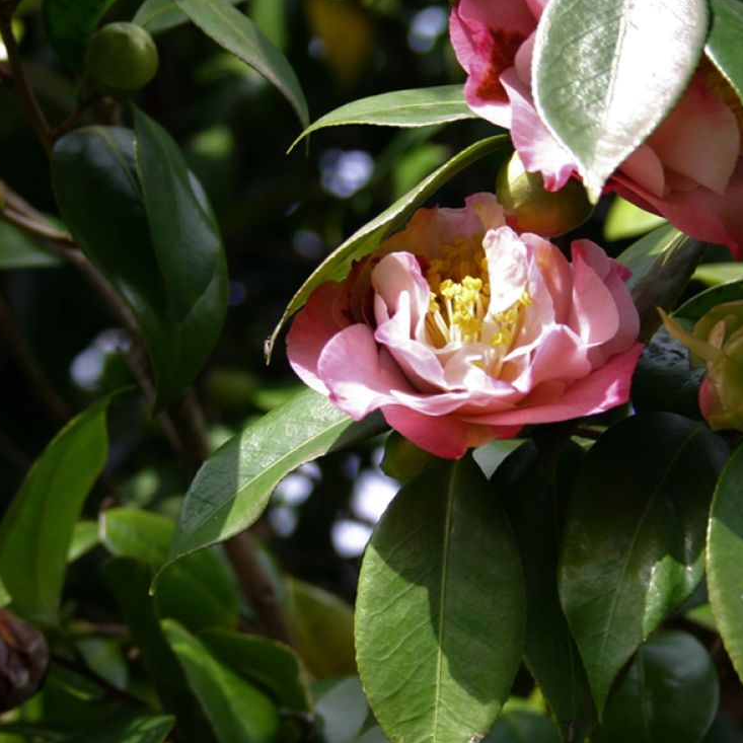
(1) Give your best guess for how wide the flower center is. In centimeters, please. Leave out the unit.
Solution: 2.4
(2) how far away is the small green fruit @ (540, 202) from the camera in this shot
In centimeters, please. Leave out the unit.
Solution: 47.1
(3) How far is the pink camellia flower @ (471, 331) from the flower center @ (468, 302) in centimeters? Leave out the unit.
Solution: 0.7
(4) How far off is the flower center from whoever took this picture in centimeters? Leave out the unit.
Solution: 47.7
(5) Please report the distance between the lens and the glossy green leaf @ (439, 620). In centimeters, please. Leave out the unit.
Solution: 46.6
